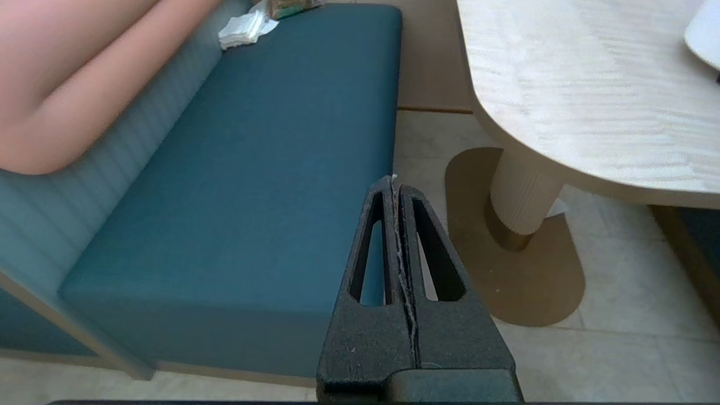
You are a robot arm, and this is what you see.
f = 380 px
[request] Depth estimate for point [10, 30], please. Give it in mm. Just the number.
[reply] 421
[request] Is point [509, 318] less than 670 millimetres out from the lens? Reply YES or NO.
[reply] NO
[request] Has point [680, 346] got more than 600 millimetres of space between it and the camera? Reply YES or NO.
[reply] YES
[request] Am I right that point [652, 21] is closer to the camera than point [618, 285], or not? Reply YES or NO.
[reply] YES
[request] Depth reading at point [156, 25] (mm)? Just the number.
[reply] 621
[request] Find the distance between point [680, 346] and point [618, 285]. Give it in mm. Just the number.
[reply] 192
